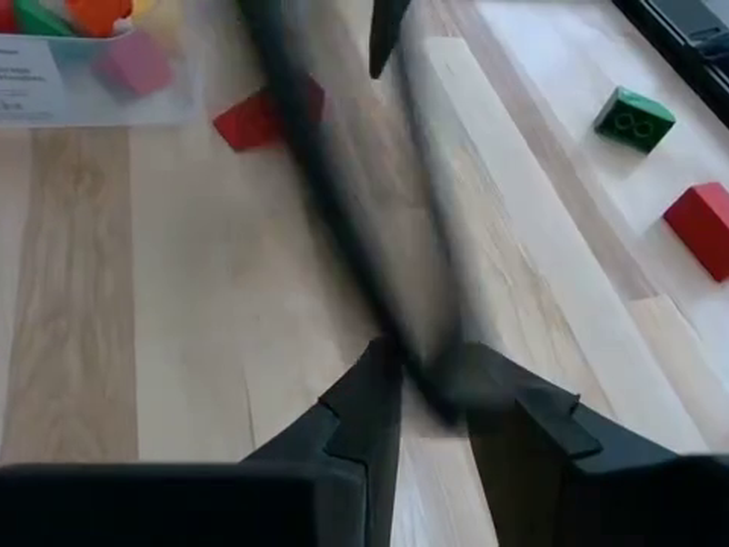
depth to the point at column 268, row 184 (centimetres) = 28.6
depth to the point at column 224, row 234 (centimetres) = 26.1
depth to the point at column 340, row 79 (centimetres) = 35.6
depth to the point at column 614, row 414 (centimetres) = 24.2
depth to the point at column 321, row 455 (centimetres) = 6.0
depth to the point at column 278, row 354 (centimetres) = 22.8
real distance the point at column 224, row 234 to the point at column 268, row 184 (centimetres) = 4.4
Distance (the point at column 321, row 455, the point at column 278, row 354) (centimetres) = 17.2
